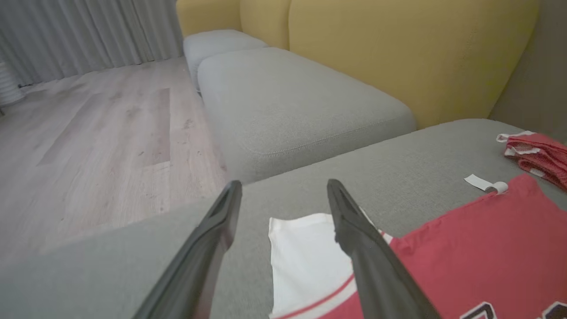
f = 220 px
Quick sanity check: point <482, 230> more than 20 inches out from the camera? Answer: no
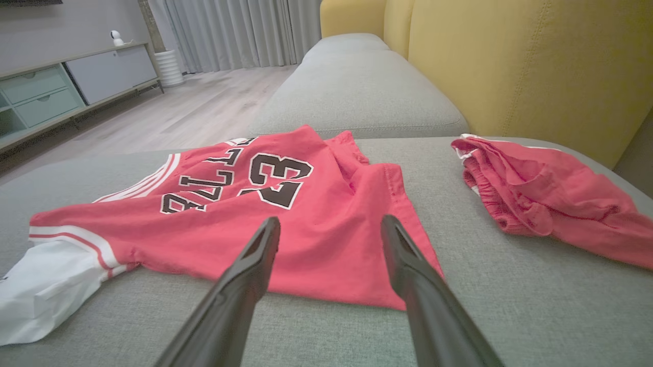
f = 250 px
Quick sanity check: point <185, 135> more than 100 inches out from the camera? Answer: no
